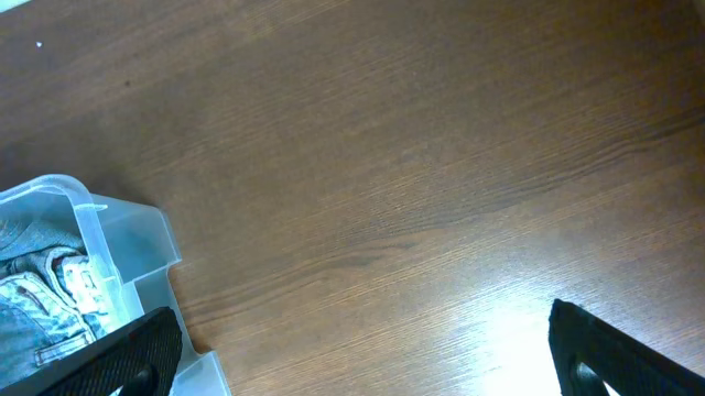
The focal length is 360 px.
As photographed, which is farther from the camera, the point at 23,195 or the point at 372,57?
the point at 372,57

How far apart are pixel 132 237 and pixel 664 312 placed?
0.524 meters

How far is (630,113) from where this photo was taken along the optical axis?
37.6 centimetres

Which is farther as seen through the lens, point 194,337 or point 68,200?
point 194,337

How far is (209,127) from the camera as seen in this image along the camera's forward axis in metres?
0.395

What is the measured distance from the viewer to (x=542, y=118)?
38.0 centimetres

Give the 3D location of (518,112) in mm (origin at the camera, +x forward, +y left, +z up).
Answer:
(381, -181, 90)

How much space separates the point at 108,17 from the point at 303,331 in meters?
0.419

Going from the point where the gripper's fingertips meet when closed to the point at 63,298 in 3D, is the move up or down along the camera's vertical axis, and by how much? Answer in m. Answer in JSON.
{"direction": "down", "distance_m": 0.046}

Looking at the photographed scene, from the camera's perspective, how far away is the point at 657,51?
1.240 feet

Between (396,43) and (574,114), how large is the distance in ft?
0.676

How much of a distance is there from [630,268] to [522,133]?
179mm

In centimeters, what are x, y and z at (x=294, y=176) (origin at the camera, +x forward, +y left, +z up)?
(38.8, 5.9, 2.2)

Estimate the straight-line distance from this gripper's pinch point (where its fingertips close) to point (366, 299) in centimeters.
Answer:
29.4

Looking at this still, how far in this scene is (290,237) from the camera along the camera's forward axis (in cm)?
38.5

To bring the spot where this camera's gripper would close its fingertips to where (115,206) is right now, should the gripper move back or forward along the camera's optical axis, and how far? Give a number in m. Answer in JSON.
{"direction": "forward", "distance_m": 0.199}

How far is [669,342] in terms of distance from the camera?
36.4 cm

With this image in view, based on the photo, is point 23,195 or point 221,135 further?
point 221,135

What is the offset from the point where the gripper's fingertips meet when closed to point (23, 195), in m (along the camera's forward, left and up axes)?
(0.164, 0.237, 0.036)

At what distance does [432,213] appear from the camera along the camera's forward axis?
0.380m

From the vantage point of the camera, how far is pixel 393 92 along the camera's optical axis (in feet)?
1.273

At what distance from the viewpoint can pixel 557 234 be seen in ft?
1.224

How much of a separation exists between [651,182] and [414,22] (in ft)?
0.994

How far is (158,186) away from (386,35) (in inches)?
11.88

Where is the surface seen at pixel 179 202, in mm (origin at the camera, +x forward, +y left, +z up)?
(392, 187, -7)
